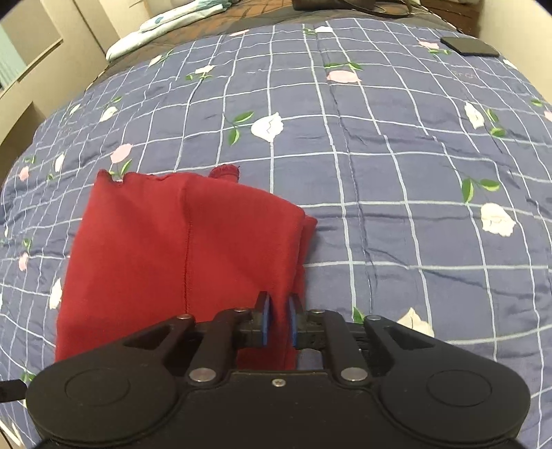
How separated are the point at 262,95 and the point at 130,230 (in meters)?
0.27

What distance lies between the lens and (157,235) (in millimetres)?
202

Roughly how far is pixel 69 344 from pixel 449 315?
33.3cm

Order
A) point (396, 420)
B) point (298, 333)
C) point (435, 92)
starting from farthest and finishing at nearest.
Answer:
point (435, 92) → point (298, 333) → point (396, 420)

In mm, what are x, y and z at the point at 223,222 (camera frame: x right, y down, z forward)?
(-43, -12, 193)

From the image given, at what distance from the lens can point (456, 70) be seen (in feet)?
1.01

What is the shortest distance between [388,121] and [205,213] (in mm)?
249

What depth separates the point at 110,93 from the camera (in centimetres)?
49.2

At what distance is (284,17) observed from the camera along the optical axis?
0.61m

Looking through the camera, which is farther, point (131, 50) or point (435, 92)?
point (131, 50)

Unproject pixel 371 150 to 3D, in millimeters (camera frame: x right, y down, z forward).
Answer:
(105, -99, 267)

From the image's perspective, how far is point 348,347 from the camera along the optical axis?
0.230 ft

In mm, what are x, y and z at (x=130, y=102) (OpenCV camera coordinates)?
(-323, -293, 435)

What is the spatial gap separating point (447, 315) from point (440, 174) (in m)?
0.15

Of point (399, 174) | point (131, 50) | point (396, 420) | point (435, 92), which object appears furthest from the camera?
point (131, 50)

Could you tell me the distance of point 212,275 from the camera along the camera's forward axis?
0.606ft

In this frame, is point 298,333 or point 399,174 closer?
point 298,333

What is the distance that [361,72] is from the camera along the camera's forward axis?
326mm

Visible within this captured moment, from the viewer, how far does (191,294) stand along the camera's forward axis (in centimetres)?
18.0

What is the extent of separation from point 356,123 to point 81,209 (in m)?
0.43

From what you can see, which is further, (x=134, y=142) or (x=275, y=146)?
(x=134, y=142)

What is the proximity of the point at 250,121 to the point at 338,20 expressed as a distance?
1.398ft

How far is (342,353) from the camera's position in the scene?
6.7cm
